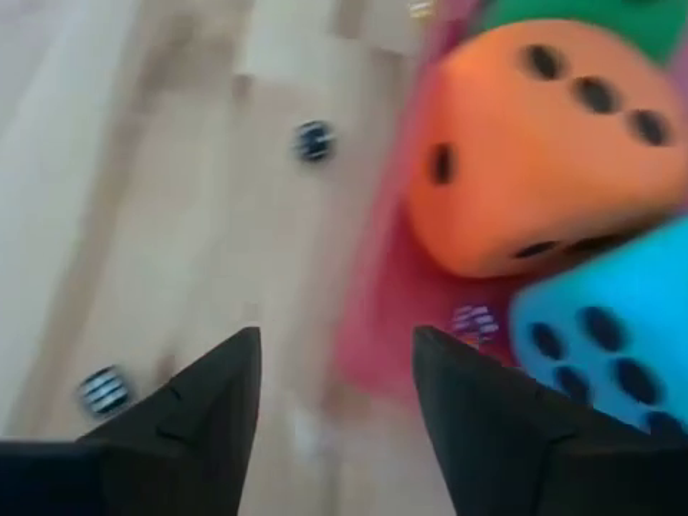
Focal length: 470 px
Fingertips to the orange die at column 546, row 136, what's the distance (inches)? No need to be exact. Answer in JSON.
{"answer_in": 4}

